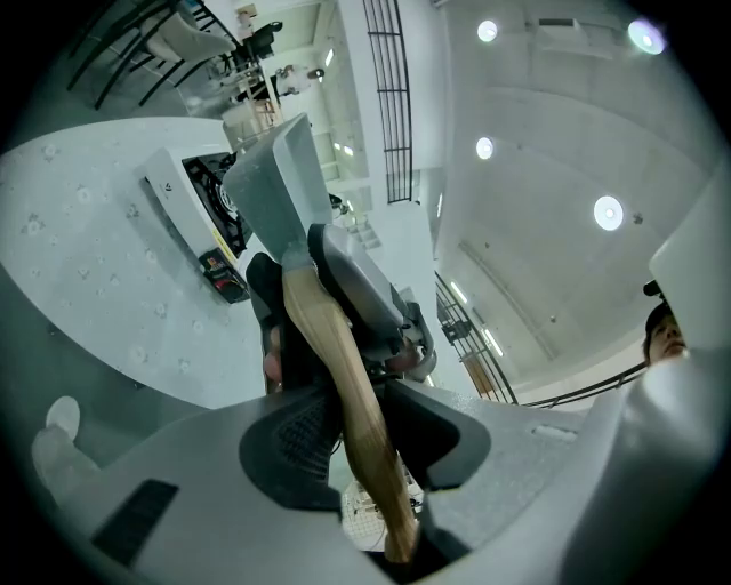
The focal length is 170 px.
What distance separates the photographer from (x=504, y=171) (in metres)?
2.84

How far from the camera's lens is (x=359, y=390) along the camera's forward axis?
0.09 meters

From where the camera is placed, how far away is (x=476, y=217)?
13.630 ft

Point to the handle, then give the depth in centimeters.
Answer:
[343,389], 8.8 centimeters

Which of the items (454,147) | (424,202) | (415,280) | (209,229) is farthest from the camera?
(424,202)

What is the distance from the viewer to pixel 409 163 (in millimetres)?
3872

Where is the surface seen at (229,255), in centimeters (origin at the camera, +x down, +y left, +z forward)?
(-7.4, 26.8, 28.9)

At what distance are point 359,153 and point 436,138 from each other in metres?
2.15

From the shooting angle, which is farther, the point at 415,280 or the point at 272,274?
the point at 415,280

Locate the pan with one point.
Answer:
(281, 183)

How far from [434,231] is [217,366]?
644.1cm

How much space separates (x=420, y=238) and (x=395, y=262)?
0.97 m

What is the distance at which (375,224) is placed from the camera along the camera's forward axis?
371.7 cm

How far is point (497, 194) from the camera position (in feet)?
10.81

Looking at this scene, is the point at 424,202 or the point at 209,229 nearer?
the point at 209,229

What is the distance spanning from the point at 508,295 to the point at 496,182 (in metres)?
3.01

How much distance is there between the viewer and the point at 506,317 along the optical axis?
4.21 meters

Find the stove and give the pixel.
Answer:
(205, 217)

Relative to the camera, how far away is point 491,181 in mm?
3233

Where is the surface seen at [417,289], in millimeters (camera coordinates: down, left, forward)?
(-49, -858, 2704)
